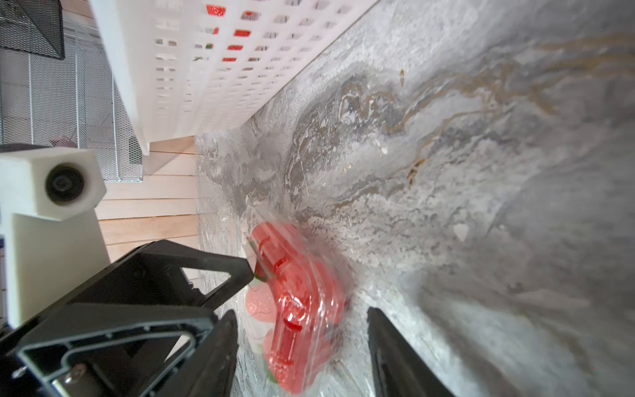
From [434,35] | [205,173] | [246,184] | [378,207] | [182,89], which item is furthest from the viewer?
[205,173]

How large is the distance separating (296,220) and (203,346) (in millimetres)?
116

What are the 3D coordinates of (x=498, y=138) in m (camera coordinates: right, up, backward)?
(0.064, 0.017, -0.073)

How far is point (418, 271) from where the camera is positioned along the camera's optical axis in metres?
0.097

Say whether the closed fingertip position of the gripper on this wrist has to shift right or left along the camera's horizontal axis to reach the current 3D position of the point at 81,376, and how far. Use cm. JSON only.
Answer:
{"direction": "left", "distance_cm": 10.2}

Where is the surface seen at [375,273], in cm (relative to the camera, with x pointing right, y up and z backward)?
(3.7, -3.8, -11.7)

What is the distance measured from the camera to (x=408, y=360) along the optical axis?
66 mm

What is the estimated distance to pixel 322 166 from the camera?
152 mm

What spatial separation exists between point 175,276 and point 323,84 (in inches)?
6.45

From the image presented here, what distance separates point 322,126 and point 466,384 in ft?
0.451

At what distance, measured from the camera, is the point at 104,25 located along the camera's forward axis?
76 mm

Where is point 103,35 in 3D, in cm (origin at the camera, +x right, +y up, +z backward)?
(-7.4, 5.5, -8.1)

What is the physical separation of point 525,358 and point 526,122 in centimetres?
6.8

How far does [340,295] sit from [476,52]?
11.8 cm

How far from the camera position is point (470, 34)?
3.09 inches

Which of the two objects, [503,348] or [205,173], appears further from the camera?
[205,173]

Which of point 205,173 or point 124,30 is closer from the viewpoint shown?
point 124,30

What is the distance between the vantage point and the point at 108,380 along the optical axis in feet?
0.348

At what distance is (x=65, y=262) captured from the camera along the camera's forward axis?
125mm

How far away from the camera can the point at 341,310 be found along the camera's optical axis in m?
0.129

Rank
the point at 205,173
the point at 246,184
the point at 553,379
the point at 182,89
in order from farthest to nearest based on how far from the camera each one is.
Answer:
the point at 205,173 → the point at 246,184 → the point at 182,89 → the point at 553,379

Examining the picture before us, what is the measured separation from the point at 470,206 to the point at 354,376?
113mm

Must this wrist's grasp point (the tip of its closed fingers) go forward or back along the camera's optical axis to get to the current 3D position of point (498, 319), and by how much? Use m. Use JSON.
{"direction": "back", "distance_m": 0.021}

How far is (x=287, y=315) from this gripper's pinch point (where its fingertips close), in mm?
32

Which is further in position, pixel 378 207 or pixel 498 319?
pixel 378 207

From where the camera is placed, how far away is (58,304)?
0.111 m

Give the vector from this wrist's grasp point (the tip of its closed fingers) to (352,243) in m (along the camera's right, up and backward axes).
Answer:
(0.027, 0.024, -0.035)
